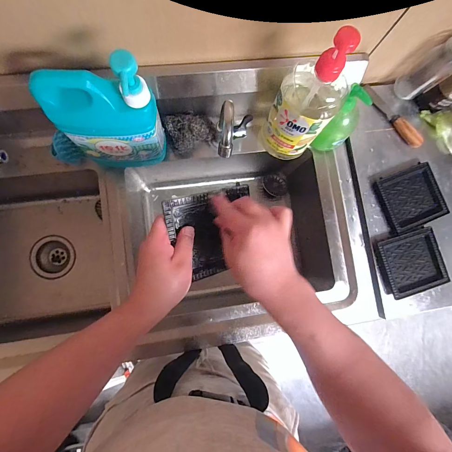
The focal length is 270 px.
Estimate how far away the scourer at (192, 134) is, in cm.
54.4
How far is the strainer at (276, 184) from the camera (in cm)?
78.7
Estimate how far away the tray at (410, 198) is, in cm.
60.4
